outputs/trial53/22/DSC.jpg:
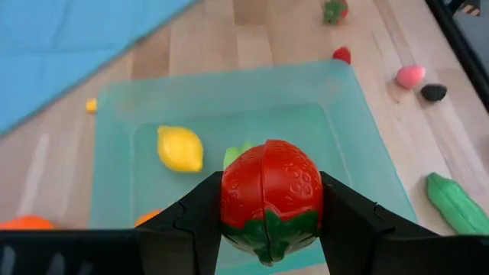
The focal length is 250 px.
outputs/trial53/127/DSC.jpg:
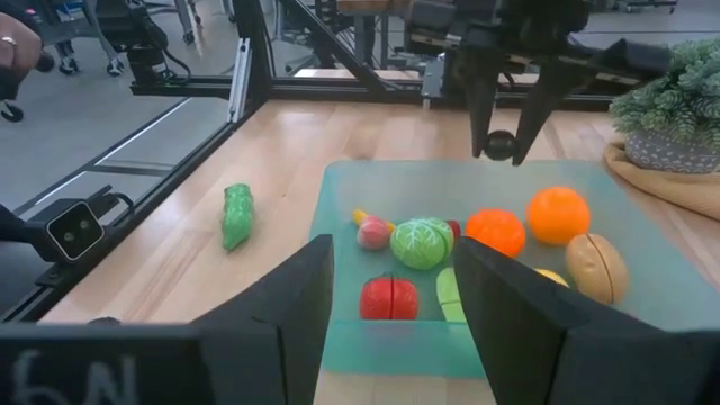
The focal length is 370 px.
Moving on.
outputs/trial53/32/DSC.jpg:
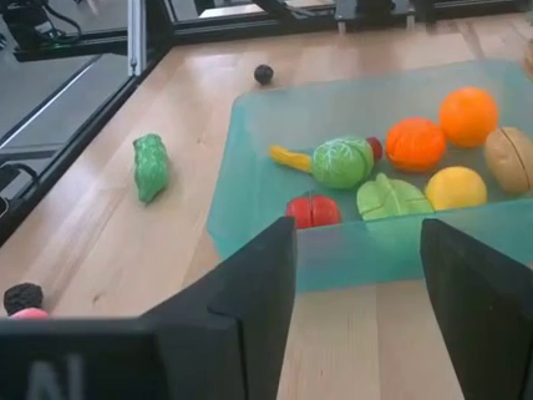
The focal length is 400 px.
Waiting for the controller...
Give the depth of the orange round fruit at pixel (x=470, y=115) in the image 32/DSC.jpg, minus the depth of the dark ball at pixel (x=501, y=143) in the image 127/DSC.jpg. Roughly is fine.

7cm

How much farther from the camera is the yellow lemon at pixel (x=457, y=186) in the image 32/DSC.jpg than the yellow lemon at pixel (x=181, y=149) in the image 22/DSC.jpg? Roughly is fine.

5cm

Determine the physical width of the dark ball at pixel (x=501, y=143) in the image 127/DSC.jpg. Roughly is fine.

~2cm

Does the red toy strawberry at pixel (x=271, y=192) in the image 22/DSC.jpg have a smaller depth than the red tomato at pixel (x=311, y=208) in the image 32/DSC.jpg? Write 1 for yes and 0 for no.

1

